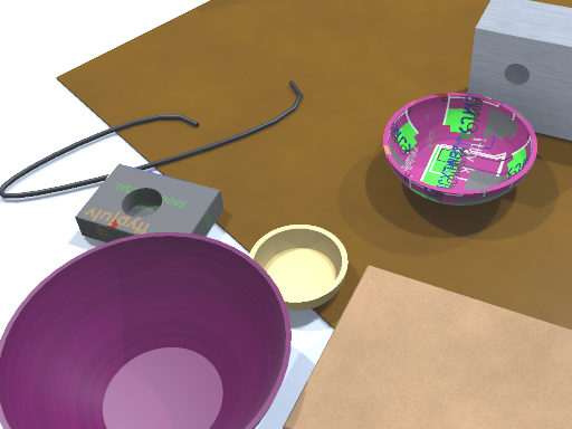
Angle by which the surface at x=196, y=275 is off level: 56 deg
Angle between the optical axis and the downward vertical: 43 deg
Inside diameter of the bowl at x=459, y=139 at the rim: 8.4 centimeters
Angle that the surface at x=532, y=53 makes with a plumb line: 0 deg
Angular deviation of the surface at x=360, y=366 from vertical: 90 deg
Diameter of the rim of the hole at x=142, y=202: 2.4 centimeters
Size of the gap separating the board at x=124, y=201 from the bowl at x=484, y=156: 10.0 centimeters
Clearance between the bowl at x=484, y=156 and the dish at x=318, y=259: 5.3 centimeters
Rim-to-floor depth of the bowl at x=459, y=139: 2.4 centimeters
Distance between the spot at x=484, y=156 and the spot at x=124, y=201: 22.2 centimeters
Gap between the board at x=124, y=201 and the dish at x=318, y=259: 3.7 centimeters
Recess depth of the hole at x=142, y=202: 1.2 centimeters
